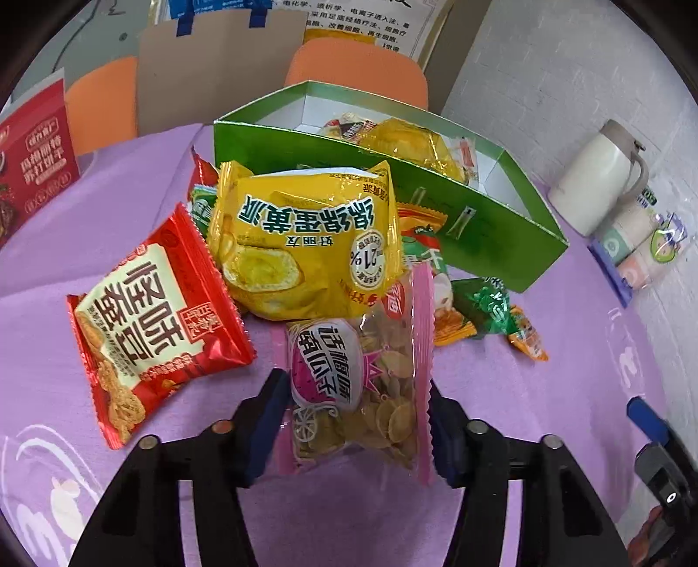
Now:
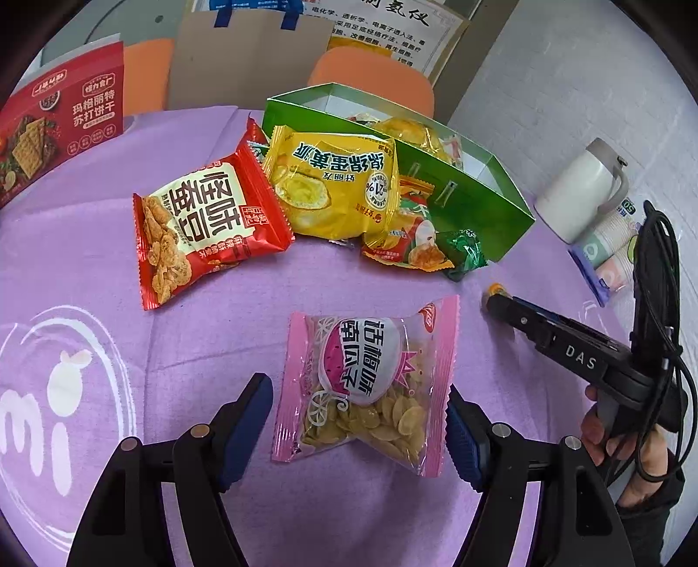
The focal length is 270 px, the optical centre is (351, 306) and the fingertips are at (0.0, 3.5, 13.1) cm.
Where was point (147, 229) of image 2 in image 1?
[90, 346]
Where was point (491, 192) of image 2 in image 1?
[518, 216]
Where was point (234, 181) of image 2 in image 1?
[166, 273]
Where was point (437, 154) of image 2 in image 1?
[446, 169]
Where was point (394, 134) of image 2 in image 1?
[387, 149]
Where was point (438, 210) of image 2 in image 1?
[451, 241]
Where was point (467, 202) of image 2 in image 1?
[488, 231]
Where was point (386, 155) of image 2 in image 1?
[377, 199]
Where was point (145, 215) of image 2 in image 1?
[81, 330]
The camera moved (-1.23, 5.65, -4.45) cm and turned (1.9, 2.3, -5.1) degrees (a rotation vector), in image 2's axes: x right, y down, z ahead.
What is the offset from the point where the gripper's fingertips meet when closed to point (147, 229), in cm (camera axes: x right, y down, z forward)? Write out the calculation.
Match in image 1: (90, 346)
Lens distortion: too large to triangulate
Estimated depth ≈ 12.4 cm
Right of the camera ≈ -12.3 cm
Down from the camera ≈ -4.7 cm
Offset = (right, down, depth) - fingertips = (-12.3, -4.7, 12.4) - (0.0, 3.5, 13.1) = (-12.3, -8.2, -0.7) cm
Between the fingers? no
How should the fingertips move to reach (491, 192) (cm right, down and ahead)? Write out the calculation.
Match in image 1: (518, 216)
Lens distortion: too large to triangulate
Estimated depth ≈ 20.1 cm
Right of the camera ≈ 12.6 cm
Down from the camera ≈ -10.2 cm
Offset = (right, down, depth) - fingertips = (12.6, -10.2, 20.1) - (0.0, 3.5, 13.1) = (12.6, -13.7, 7.0) cm
Between the fingers? no
